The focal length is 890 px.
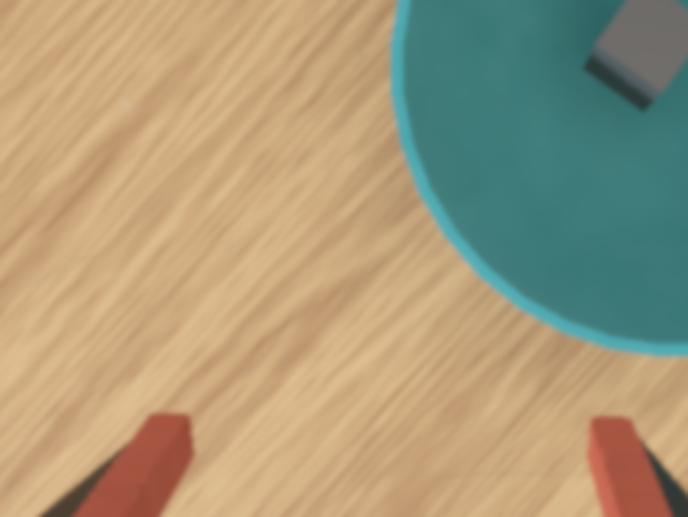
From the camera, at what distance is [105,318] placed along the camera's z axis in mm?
266

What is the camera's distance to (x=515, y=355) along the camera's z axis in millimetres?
252

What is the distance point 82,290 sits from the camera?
268 millimetres

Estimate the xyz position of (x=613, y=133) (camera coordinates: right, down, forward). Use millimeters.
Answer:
(77, -36, 250)

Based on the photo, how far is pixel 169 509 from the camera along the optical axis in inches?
10.21

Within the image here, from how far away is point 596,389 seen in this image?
9.78 inches

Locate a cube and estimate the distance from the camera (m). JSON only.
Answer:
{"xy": [644, 46], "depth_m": 0.230}

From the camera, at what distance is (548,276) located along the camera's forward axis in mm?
230

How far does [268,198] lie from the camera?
0.264 m

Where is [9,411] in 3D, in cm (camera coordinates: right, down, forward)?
(-9.5, 4.5, 26.7)

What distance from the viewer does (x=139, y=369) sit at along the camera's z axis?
264 mm
